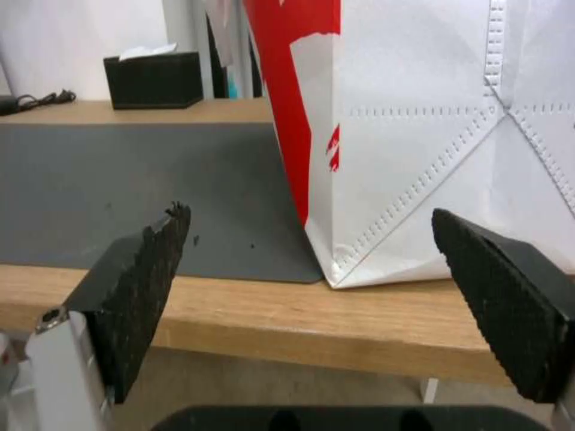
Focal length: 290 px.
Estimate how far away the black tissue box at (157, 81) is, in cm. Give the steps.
Physical size ~ 22.6 cm
Opposite edges: (108, 85), (200, 79)
Apparent size = sqrt((200 - 108)**2 + (85 - 79)**2) = 92 px
Depth = focal length * physical size / apparent size = 290 * 22.6 / 92 = 71.2 cm
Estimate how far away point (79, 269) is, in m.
0.266
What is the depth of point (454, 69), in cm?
20.5
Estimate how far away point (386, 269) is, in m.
0.249
